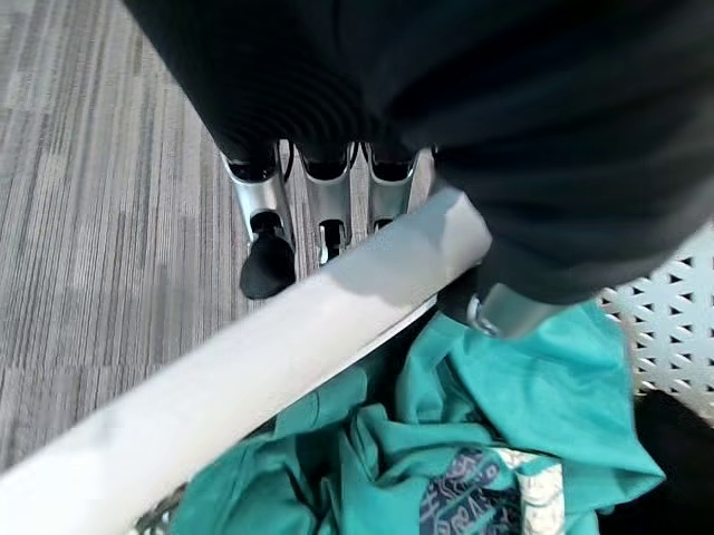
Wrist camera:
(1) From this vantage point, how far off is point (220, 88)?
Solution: 6.7 cm
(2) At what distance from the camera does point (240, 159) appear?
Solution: 10.5 cm
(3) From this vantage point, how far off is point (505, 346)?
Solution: 16.7 cm
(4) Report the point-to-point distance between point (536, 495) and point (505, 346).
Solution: 6.3 cm
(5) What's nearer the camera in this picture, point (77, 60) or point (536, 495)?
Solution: point (536, 495)
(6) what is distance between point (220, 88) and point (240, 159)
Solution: 3.8 cm
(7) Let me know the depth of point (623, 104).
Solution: 4.3 cm
